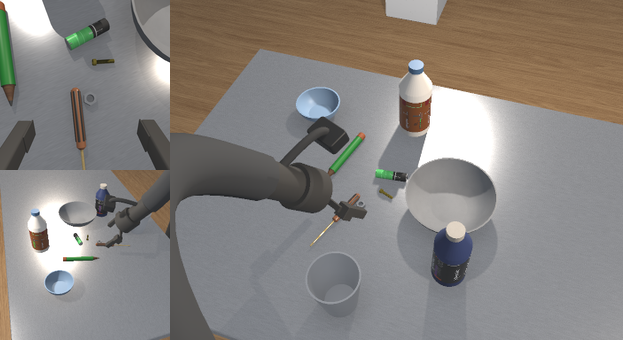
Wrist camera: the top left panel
[request] Need to know the nearer one: the point at column 163, row 88 or the screwdriver located at column 78, row 122.
[reply] The screwdriver located at column 78, row 122
[request] From this vantage point, how far off is the nut located at column 93, row 96?
[reply] Roughly 19 centimetres
[request] Give me the depth of the bolt located at column 102, row 61.
[reply] Roughly 21 centimetres
[request] Estimate the distance that separates the bolt located at column 102, row 61 and the nut located at column 93, row 96.
[reply] Roughly 5 centimetres
[request] Can you tell me whether the point at column 126, row 10 or the battery located at column 87, row 34 is closer to the camera?
[reply] The battery located at column 87, row 34
[request] How far into the scene is the marker located at column 3, row 49, counting from the camera?
[reply] Roughly 19 centimetres
[request] Find the distance between the screwdriver located at column 78, row 122 and the battery located at column 87, row 34.
[reply] Roughly 12 centimetres
